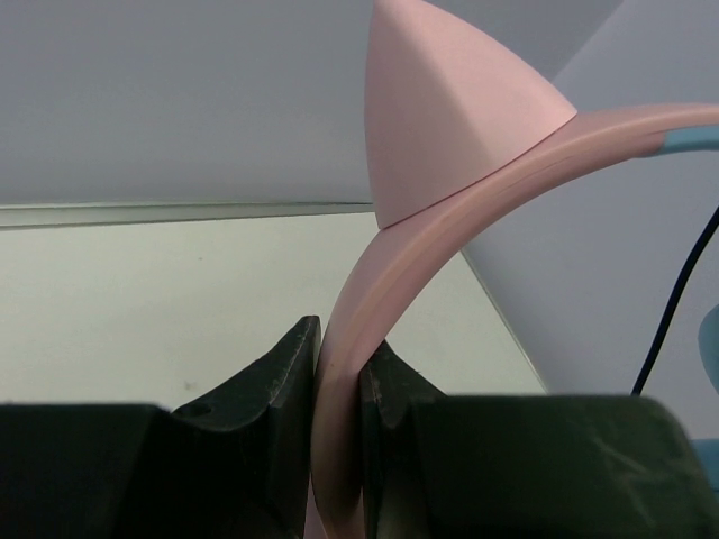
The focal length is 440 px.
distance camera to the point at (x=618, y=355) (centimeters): 79.8
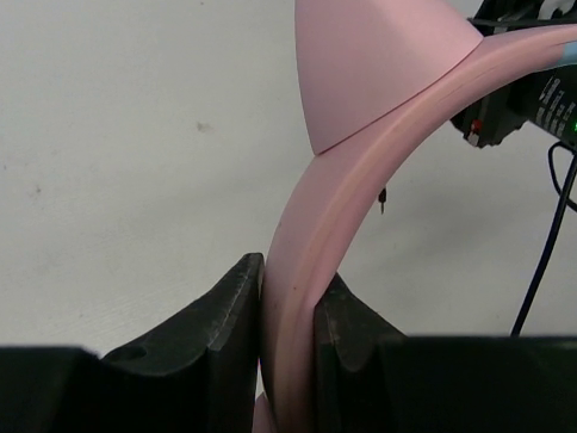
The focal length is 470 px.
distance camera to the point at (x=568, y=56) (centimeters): 10.5
